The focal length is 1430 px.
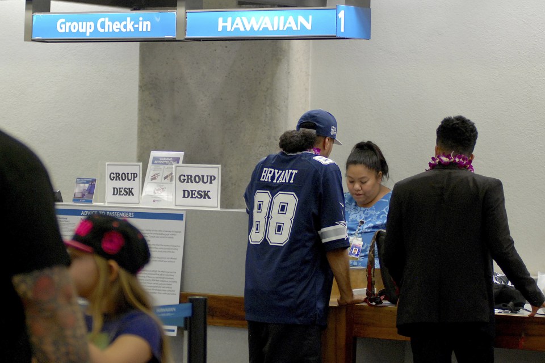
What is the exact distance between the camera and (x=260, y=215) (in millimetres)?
6781

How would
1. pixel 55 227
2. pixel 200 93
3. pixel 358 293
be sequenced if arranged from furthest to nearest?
pixel 200 93, pixel 358 293, pixel 55 227

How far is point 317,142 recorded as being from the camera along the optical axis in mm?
7297

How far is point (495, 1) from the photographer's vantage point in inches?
390

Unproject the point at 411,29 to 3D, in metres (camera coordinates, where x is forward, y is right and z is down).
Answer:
(10.41, 1.01, -1.11)

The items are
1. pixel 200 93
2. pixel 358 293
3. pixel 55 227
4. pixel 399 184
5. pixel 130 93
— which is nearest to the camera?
pixel 55 227

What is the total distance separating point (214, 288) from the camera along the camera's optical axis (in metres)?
8.52

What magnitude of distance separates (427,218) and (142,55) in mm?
4847

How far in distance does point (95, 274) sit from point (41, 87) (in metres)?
9.28

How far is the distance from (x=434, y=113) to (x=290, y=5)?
4.91ft

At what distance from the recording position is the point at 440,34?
10.2 meters

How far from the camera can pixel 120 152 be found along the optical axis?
1229 centimetres

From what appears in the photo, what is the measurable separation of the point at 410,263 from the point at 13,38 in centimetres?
755

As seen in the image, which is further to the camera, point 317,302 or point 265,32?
point 265,32

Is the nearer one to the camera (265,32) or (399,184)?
(399,184)

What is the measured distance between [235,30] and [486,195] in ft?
8.08

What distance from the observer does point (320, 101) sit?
35.7ft

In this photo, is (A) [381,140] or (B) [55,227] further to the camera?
(A) [381,140]

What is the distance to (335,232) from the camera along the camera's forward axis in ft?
21.4

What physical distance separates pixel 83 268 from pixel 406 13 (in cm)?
702

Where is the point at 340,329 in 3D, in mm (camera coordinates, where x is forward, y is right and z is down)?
(7227, 342, 749)

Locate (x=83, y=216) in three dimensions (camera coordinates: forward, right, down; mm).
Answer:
(8859, -1171, 216)

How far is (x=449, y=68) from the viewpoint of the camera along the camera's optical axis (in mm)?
10172
